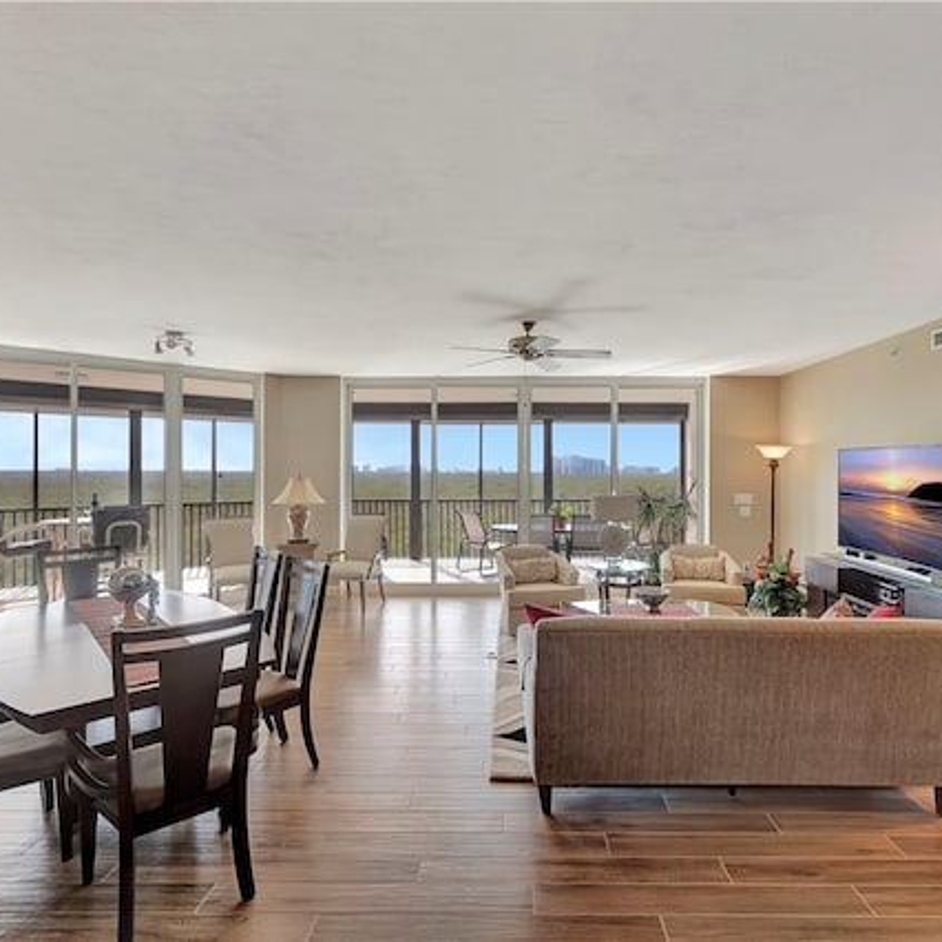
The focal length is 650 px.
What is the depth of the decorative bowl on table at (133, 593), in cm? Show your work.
Edge pixels: (133, 566), (133, 627)
Physical span ≈ 27.1 cm
Span in the image = 627 - 566 = 61 px
Distance = focal length · physical span / span in the image = 650 · 27.1 / 61 = 288.8 cm
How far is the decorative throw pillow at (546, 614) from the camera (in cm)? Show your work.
Edge pixels: (526, 622), (564, 612)
Physical span ≈ 17.9 cm
Span in the image = √((564 - 526)² + (622 - 612)²) = 39 px
Distance = focal length · physical span / span in the image = 650 · 17.9 / 39 = 298.3 cm
